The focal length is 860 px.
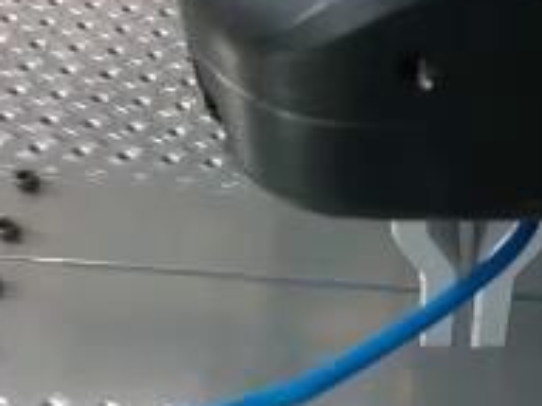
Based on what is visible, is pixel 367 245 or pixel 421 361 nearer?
pixel 421 361

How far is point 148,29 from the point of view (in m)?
0.500

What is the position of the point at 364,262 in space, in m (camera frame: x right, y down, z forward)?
(0.041, 0.026, 0.380)

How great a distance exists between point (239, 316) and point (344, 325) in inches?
1.70

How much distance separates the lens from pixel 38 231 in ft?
1.277

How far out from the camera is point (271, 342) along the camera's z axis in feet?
1.141

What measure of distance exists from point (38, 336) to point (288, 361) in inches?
3.80

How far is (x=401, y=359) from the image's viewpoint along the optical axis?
1.121 feet

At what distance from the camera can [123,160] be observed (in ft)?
1.387

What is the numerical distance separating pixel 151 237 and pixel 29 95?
115mm

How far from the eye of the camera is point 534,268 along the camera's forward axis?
37.9cm

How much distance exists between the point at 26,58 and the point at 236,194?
0.145 metres

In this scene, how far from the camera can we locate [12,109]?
44.7 centimetres

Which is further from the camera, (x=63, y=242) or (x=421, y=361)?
(x=63, y=242)

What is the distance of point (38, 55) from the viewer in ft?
1.570

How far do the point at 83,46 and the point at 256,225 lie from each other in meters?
0.157

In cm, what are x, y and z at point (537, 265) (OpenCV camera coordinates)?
(12.1, 2.8, 38.0)

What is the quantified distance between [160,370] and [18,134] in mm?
154

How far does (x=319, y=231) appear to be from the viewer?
1.288 ft

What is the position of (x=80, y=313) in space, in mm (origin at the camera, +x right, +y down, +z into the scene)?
(-75, 45, 357)
